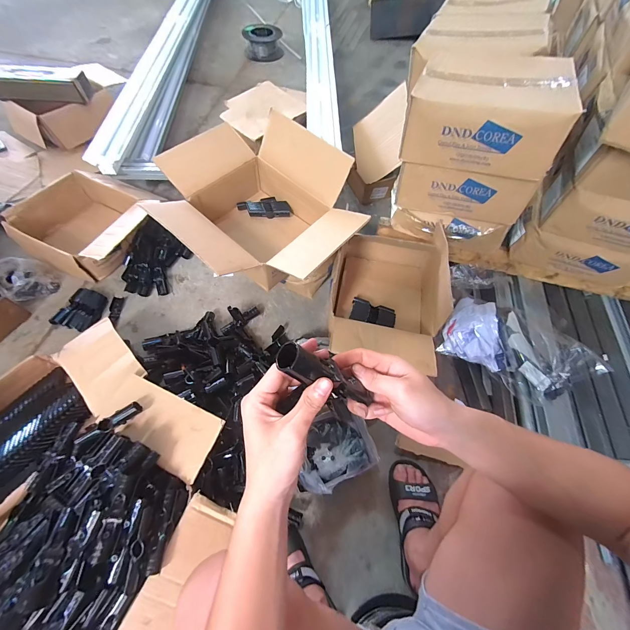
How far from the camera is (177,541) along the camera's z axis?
0.556 metres

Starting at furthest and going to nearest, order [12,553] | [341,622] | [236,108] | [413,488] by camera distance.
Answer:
[236,108]
[413,488]
[12,553]
[341,622]

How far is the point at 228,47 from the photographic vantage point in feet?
5.868

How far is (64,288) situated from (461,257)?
129.8 centimetres

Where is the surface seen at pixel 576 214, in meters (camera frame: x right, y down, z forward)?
(0.607, -0.234, 0.684)

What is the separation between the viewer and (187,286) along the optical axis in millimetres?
1003

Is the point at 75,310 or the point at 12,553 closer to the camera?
the point at 12,553

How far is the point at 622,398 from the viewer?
794 millimetres

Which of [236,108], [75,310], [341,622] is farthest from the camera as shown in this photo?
[236,108]

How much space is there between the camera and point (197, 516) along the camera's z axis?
58.4 cm

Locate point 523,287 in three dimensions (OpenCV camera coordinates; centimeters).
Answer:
(66.4, -8.8, 93.6)

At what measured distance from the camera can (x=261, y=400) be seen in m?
0.289

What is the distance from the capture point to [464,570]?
1.377ft

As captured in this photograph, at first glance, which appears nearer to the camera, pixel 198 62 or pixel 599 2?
pixel 599 2

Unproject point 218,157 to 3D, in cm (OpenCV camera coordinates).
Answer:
(-27.8, -45.3, 84.8)

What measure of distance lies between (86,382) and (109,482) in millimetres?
270

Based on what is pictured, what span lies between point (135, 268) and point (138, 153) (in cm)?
53.0

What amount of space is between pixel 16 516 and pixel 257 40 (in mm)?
2328

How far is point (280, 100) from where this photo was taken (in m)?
1.280

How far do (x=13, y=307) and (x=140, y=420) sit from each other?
646mm

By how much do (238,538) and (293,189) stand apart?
88.4cm

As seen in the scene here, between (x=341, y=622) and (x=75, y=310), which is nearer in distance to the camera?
(x=341, y=622)

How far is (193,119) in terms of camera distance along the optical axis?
55.66 inches
